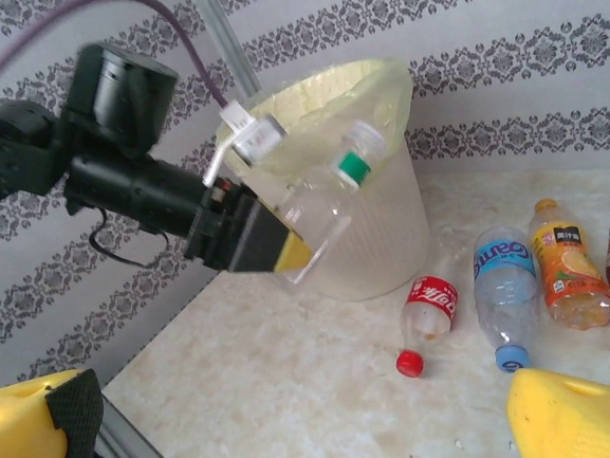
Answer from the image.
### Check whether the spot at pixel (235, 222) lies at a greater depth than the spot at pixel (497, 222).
Nope

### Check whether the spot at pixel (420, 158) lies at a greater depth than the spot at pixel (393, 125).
Yep

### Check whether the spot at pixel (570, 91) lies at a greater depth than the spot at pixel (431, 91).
Nope

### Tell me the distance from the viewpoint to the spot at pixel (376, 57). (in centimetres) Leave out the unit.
77.8

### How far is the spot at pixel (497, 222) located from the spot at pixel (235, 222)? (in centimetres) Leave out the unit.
49.8

